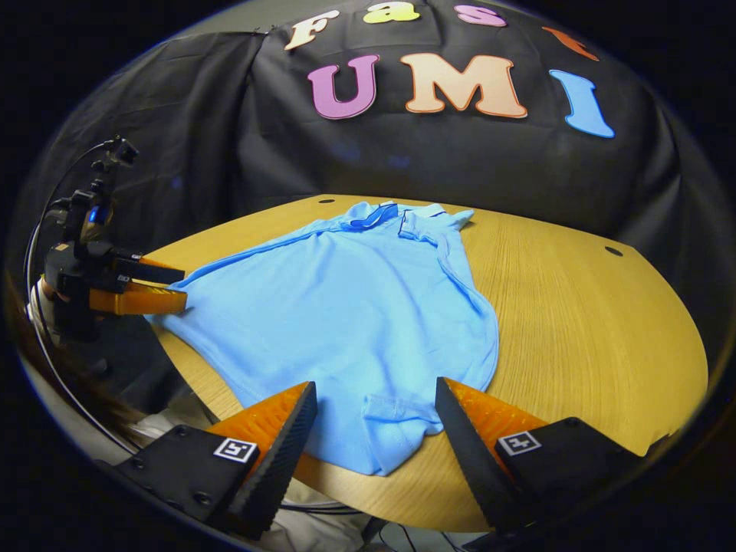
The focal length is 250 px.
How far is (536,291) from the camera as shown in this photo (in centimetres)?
25.3

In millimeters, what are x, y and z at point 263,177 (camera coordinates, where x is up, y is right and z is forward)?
(474, -442, 894)

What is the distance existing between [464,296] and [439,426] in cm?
16.3

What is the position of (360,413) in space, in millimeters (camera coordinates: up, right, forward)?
(-96, -5, 129)

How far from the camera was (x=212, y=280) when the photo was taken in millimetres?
289

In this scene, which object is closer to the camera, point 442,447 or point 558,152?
point 442,447

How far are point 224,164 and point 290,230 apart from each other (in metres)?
0.696

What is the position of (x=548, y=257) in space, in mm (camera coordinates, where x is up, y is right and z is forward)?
(39, 317, 346)

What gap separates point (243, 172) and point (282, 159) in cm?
21.4

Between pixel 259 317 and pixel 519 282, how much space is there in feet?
1.014

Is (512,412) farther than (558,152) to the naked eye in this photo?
No

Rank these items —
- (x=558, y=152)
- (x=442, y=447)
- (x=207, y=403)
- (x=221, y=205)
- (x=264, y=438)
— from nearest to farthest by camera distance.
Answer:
(x=264, y=438)
(x=442, y=447)
(x=207, y=403)
(x=558, y=152)
(x=221, y=205)

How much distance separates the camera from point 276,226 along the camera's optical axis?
502 mm

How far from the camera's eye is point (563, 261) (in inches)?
13.10

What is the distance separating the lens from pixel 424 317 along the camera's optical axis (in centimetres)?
22.0

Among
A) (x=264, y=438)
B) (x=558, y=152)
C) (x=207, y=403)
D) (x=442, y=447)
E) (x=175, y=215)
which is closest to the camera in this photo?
(x=264, y=438)

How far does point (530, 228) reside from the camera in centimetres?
51.0

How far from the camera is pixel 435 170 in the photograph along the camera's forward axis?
26.33 inches

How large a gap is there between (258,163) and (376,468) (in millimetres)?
1121

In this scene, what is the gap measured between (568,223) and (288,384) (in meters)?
0.820

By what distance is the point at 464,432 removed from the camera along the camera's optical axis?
0.271 feet

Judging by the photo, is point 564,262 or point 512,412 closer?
point 512,412

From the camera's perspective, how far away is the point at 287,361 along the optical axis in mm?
173
